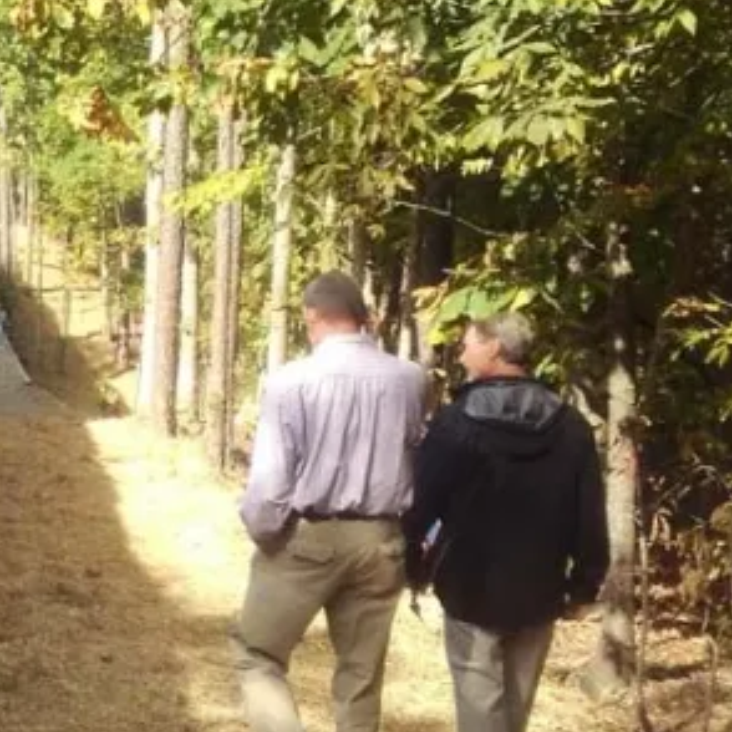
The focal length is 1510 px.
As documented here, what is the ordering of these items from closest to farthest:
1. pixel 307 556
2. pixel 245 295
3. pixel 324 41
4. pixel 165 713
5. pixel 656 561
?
1. pixel 307 556
2. pixel 165 713
3. pixel 324 41
4. pixel 656 561
5. pixel 245 295

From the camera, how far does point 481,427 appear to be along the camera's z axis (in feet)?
17.5

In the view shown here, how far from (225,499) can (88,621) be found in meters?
5.06

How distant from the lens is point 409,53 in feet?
25.9

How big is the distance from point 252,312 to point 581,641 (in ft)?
31.9

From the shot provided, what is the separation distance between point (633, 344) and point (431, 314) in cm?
187

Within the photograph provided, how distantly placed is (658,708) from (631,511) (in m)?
1.82

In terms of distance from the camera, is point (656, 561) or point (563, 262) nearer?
point (563, 262)

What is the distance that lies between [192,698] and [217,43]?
13.5ft

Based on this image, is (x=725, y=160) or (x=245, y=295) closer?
(x=725, y=160)

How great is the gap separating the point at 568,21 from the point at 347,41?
1.69 metres

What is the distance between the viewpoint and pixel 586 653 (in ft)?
38.0

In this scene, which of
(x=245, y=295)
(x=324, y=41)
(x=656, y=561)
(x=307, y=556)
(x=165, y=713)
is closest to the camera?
(x=307, y=556)

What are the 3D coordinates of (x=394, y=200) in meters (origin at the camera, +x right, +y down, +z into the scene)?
(0.20, -1.14, 10.44)

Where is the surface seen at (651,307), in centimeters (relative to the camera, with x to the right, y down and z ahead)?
(195, -40, 1034)

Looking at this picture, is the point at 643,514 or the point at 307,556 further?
the point at 643,514

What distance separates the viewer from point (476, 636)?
17.7 feet

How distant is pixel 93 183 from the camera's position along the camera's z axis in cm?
2697

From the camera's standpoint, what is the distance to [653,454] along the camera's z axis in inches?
523

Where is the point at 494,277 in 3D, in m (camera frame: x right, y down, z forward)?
(0.71, -0.49, 8.41)

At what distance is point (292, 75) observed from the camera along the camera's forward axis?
7505mm

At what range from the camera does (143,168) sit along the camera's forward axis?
77.8ft

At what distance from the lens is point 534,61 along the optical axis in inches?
264
